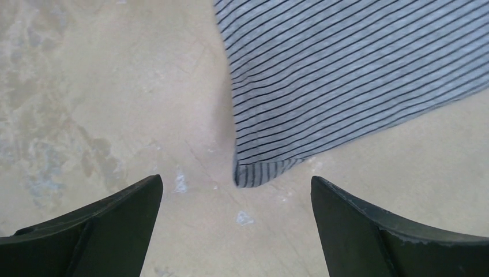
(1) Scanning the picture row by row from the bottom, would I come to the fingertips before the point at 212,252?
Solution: No.
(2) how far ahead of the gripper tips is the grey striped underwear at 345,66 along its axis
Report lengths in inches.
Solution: Roughly 3.5 in.
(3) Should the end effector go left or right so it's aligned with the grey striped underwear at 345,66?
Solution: It's right for the grey striped underwear at 345,66.
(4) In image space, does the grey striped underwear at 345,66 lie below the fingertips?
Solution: No.
